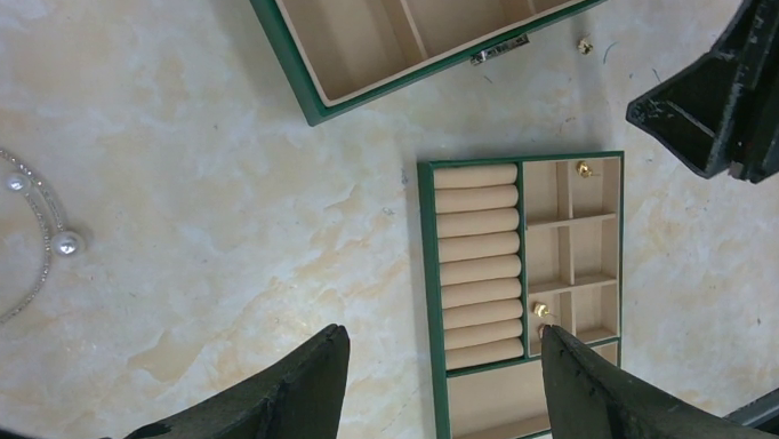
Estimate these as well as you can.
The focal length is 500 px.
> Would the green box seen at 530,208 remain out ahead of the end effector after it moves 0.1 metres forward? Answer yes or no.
yes
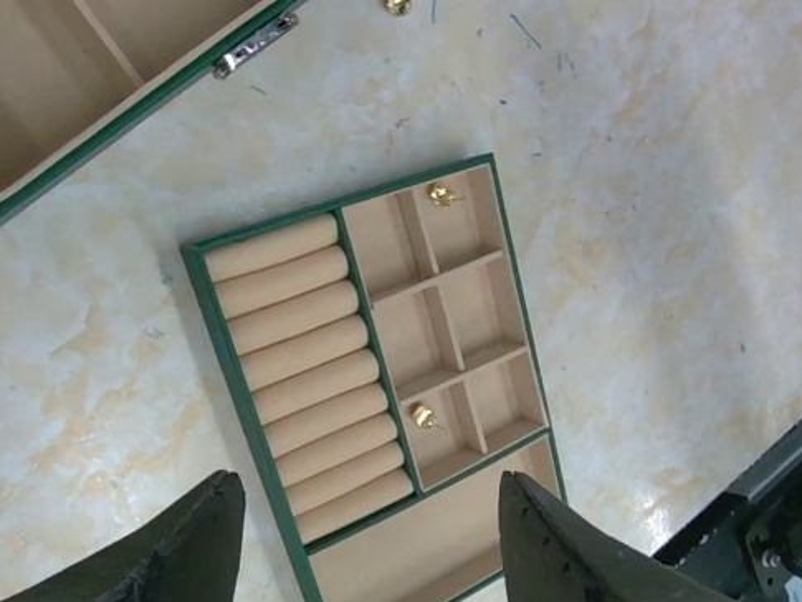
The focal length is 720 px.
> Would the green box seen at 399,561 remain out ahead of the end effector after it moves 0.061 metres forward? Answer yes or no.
yes
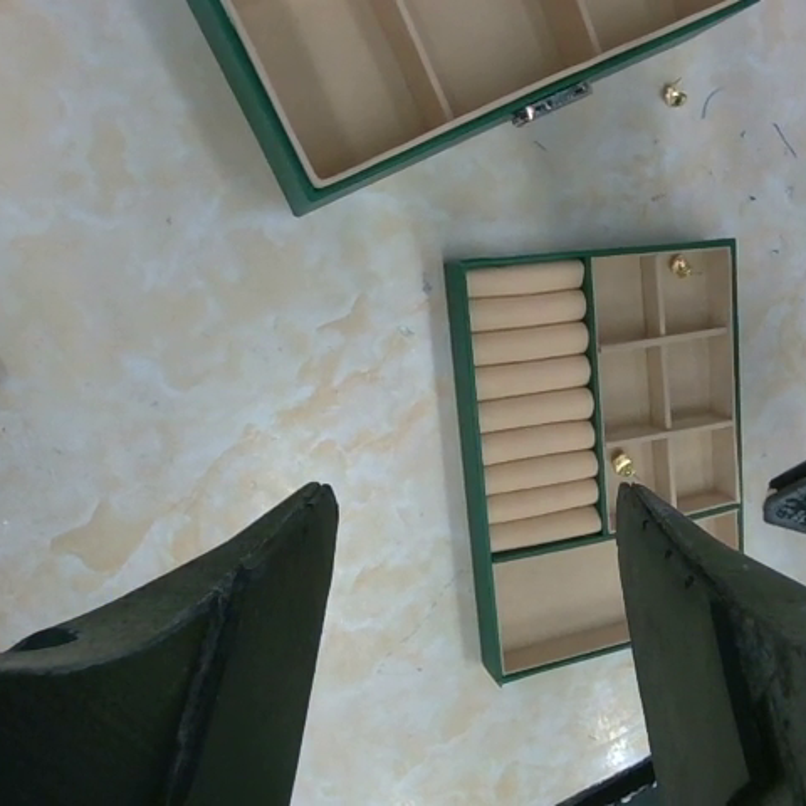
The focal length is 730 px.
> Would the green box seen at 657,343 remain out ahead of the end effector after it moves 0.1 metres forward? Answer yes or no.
yes
